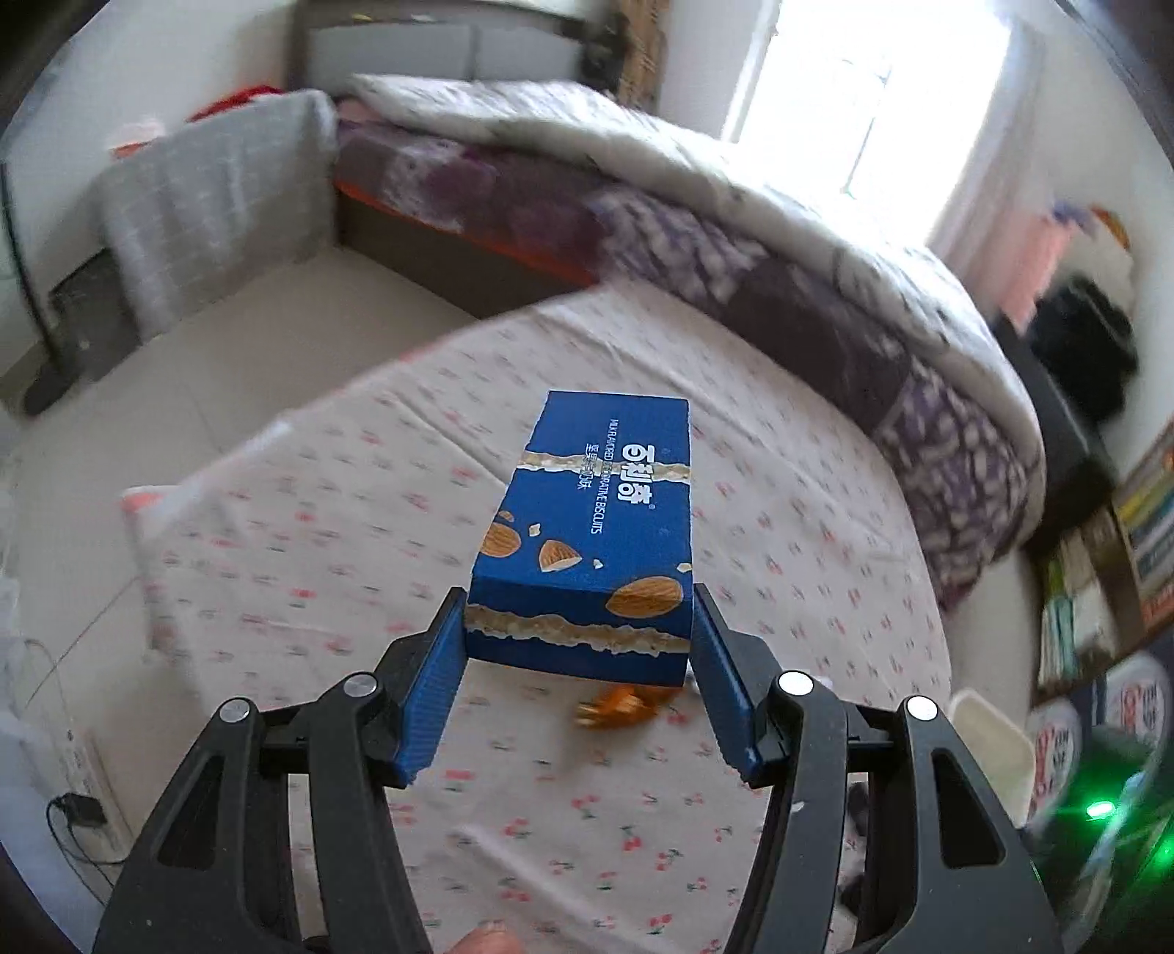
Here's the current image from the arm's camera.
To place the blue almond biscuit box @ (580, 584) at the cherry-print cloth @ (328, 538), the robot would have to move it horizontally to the left in the image.
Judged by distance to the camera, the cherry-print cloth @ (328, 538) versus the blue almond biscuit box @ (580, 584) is farther.
